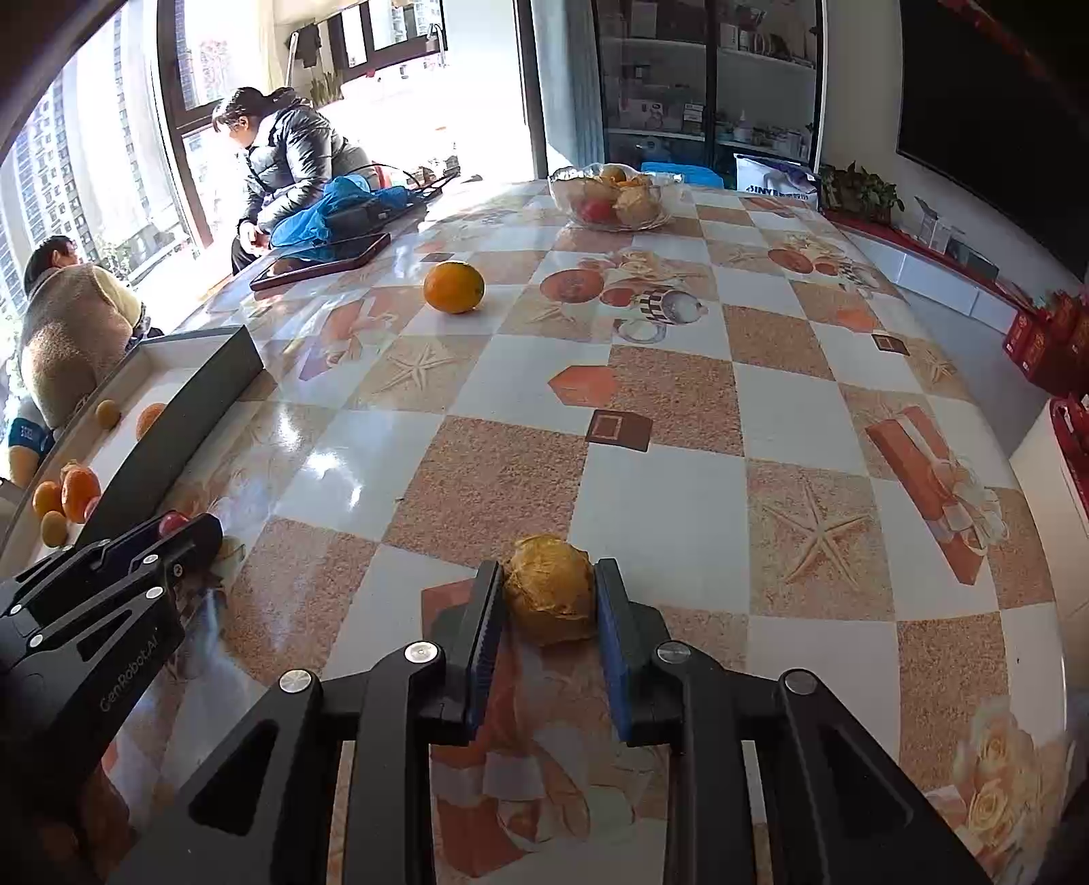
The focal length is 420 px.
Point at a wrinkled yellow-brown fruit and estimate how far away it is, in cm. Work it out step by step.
Pixel: (550, 588)
Opposite edges: (507, 594), (594, 585)
Apparent size = sqrt((594 - 507)^2 + (594 - 585)^2) = 87 px
True size ≈ 2.3 cm
Depth = focal length * true size / apparent size = 420 * 2.3 / 87 = 11.1 cm
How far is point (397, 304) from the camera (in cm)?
26.0
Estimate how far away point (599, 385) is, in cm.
18.9
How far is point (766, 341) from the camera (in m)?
0.21
